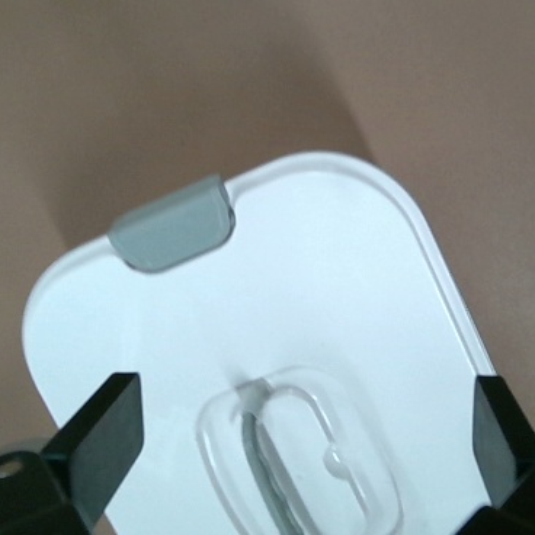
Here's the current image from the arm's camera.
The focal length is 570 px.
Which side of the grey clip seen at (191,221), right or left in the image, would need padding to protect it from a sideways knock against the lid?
right

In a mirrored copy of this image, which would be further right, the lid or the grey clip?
the grey clip

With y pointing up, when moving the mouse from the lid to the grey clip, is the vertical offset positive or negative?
positive

